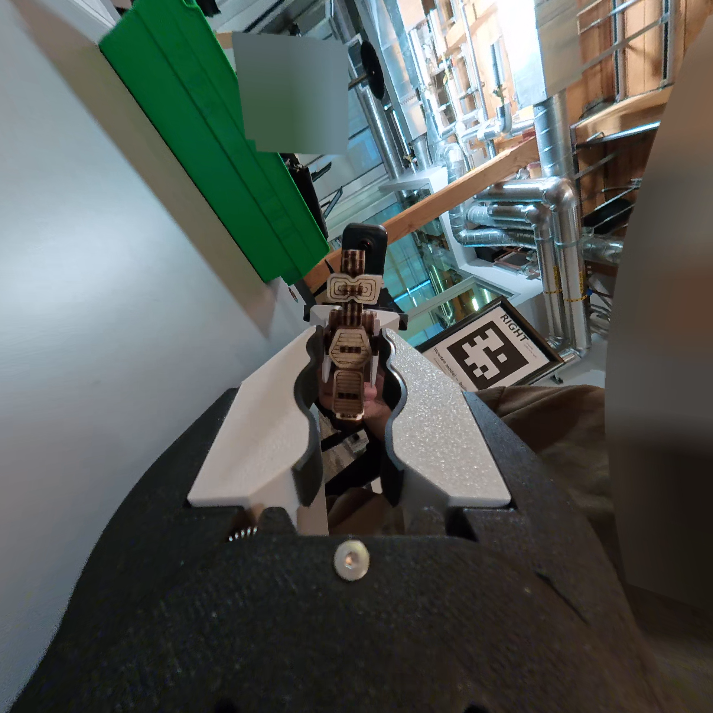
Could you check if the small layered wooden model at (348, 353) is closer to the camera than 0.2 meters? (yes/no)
Yes

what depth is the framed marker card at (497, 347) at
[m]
~0.81 meters

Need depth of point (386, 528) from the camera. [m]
~0.30 meters

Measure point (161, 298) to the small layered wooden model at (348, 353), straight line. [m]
~0.12 meters

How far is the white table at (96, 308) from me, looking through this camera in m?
~0.13 meters

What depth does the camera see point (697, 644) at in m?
~0.18 meters

